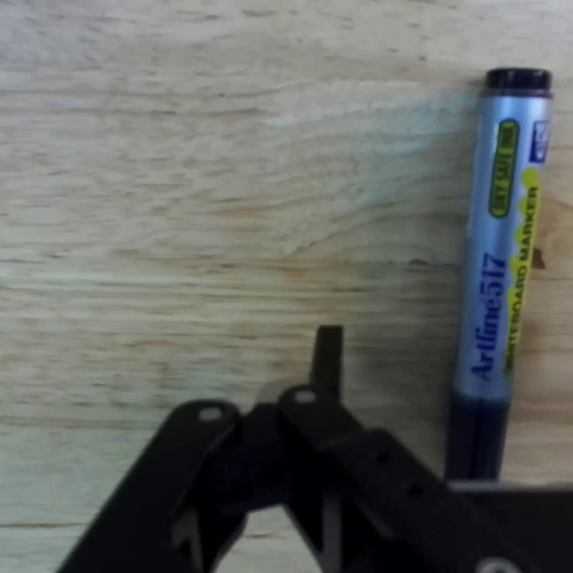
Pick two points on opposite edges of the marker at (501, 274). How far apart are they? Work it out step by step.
Real size ≈ 1.7 cm
Edges: (464, 271), (528, 277)
Size in the image = √((528 − 464)² + (277 − 271)²) = 64 px
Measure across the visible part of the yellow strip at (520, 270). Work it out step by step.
Real size ≈ 5.8 cm
Edges: (507, 376), (533, 166)
Size in the image = √((533 − 507)² + (376 − 166)²) = 212 px
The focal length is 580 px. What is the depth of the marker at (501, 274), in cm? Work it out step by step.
Depth = focal length × real size ÷ size in the image = 580 × 1.7 ÷ 64 = 15.4 cm
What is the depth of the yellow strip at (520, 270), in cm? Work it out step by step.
Depth = focal length × real size ÷ size in the image = 580 × 5.8 ÷ 212 = 15.9 cm
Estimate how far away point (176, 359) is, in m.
0.183
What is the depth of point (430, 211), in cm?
16.9
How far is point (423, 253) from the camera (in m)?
0.173
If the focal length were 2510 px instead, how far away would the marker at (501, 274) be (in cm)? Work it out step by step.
Depth = focal length × real size ÷ size in the image = 2510 × 1.7 ÷ 64 = 66.7 cm
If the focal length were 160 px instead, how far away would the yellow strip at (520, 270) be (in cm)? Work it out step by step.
Depth = focal length × real size ÷ size in the image = 160 × 5.8 ÷ 212 = 4.4 cm
